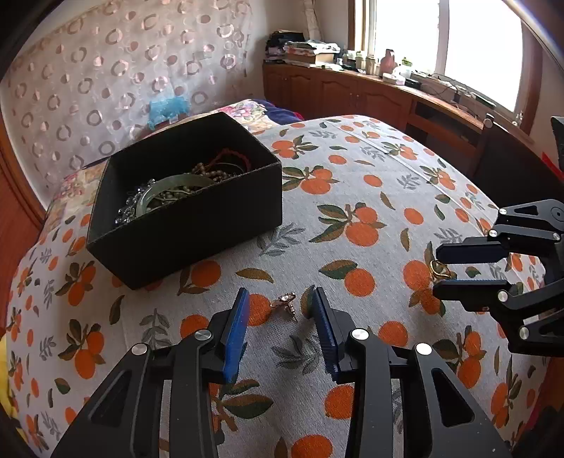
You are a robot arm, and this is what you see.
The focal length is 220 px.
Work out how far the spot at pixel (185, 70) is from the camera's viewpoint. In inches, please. around 51 inches
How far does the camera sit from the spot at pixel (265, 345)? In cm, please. around 11 centimetres
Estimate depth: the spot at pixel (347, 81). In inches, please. around 43 inches
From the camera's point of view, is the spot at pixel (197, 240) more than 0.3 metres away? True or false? false
